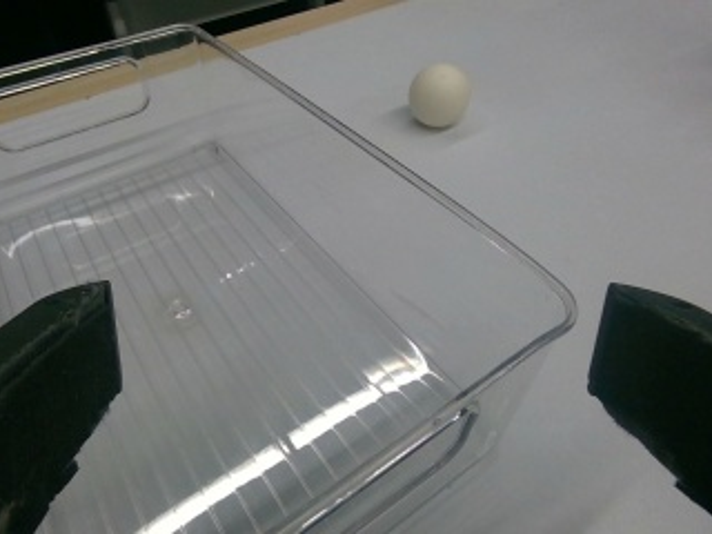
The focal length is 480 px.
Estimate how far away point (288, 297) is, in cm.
23.6
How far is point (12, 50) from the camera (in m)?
1.24
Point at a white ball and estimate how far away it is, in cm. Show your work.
Location: (441, 92)
Edges: (440, 65), (440, 127)
Size in pixels = 127 - 65 = 62 px
Real size: about 4.0 cm
Depth = focal length * real size / size in pixels = 480 * 4.0 / 62 = 31.0 cm
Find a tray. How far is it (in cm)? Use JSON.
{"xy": [339, 317], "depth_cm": 22.7}
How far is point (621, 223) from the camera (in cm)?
26.5
